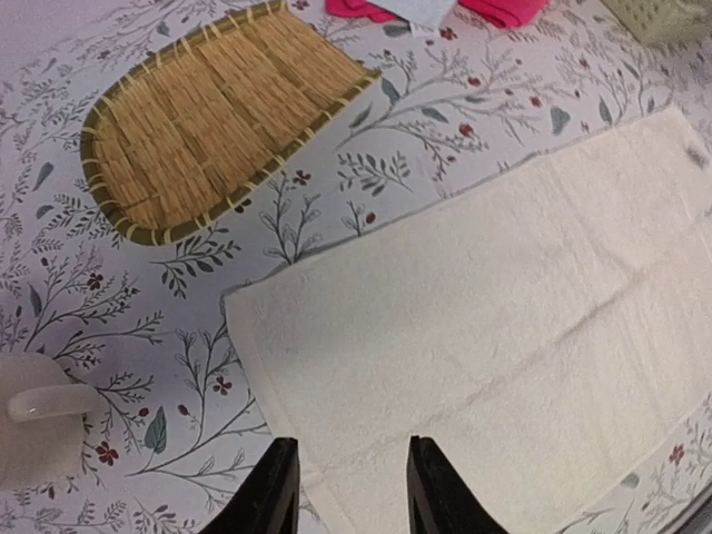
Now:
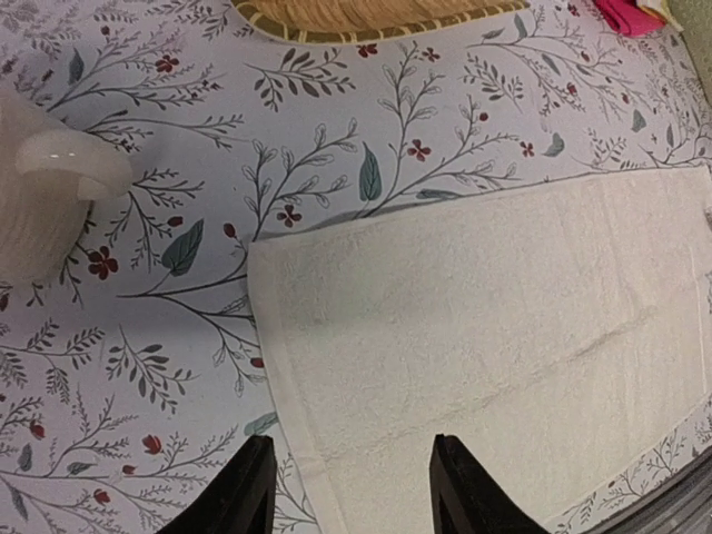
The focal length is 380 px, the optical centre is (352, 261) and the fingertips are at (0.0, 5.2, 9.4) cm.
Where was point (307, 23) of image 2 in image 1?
[177, 211]
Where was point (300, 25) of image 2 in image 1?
[171, 216]
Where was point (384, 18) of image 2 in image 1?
[244, 169]
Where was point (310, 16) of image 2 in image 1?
[180, 198]
